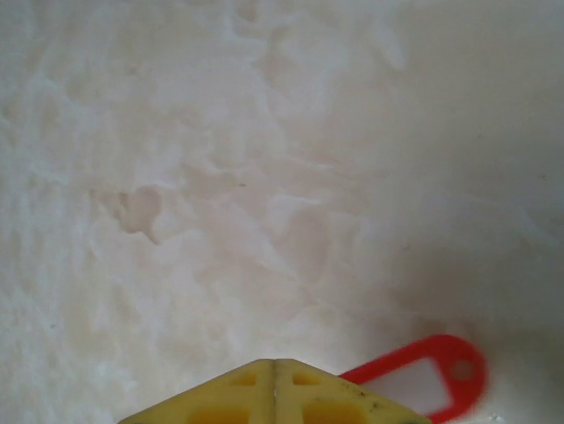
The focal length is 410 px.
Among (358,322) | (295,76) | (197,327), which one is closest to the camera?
(358,322)

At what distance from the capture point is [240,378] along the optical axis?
0.080 m

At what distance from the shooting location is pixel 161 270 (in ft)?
0.643

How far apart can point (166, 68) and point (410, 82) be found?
0.128m

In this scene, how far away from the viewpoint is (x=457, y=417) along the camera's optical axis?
0.108 metres

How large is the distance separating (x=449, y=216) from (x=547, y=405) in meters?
0.052

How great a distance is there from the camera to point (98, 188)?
239 mm

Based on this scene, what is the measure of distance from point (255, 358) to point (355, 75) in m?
0.109

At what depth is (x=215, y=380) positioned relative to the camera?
78 mm

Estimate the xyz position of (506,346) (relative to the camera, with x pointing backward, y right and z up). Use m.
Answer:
(-0.103, 0.058, -0.035)

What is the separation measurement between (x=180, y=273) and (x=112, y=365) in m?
0.081

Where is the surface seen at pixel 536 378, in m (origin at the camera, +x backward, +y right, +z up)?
(-0.099, 0.063, -0.041)

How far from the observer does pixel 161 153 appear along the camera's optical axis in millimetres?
201

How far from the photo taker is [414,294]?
0.119 m

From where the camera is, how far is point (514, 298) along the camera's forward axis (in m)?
0.103

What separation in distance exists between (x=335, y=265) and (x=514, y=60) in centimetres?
7.7

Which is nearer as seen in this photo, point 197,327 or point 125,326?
point 197,327

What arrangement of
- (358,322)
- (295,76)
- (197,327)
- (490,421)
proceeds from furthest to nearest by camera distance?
(197,327), (295,76), (358,322), (490,421)

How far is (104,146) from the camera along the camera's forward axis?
23.8cm

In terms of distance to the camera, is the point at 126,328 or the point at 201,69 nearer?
the point at 201,69

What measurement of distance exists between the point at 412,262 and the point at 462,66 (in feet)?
0.186

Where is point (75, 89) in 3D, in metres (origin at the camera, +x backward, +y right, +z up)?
(-0.266, -0.136, 0.080)

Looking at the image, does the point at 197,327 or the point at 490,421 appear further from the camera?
the point at 197,327
